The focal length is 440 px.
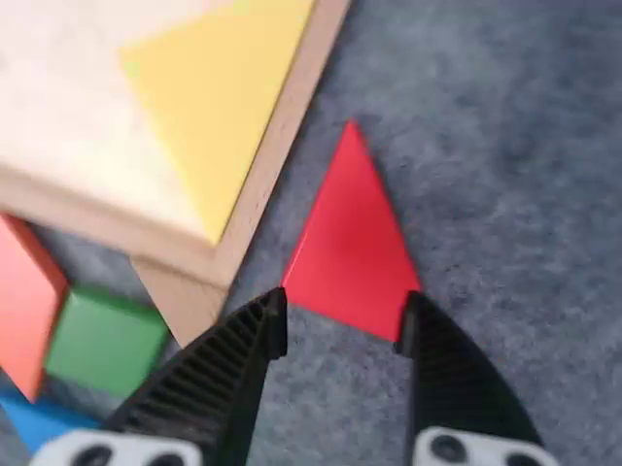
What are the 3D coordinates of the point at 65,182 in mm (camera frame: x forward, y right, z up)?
(147, -80, 15)

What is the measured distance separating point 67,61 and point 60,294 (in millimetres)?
78

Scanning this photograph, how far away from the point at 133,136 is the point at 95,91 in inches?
0.69

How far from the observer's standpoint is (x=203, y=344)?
0.10 m

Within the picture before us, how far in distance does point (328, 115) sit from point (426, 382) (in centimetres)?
9.3

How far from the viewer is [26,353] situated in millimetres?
159

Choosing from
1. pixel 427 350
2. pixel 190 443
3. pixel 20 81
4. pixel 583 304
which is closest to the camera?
pixel 190 443

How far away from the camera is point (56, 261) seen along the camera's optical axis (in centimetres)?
15.9

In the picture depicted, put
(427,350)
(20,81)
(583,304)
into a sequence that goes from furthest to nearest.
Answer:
(583,304)
(20,81)
(427,350)

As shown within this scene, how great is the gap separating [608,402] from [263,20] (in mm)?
202

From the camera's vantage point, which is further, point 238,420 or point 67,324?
point 67,324

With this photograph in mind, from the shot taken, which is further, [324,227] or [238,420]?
[324,227]

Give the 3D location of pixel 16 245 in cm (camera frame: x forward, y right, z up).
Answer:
(14.7, -9.7, -0.6)

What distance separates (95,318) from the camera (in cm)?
15.7

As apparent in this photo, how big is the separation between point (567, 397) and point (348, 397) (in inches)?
3.59

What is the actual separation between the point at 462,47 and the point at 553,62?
0.102ft

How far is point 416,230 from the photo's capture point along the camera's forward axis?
0.529 ft

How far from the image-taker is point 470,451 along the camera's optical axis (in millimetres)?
72

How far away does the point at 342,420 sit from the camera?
18.3 centimetres

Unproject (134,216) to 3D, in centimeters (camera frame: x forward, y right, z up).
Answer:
(14.9, -5.8, 0.4)

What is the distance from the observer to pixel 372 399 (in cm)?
18.1

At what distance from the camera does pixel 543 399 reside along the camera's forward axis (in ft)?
0.60

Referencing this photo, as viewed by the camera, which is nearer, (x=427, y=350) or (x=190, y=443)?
(x=190, y=443)
